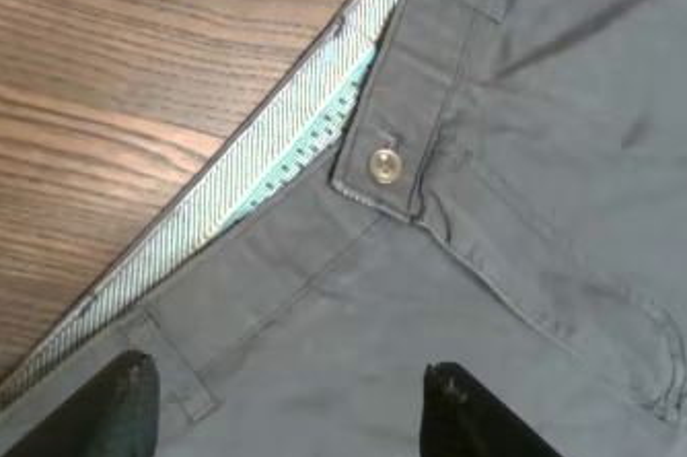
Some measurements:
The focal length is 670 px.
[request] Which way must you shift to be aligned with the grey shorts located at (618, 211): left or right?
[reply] right
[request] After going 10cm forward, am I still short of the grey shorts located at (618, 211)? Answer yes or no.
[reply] yes
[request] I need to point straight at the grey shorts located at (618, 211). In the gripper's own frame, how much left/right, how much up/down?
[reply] 16.3cm to the right, 10.3cm down
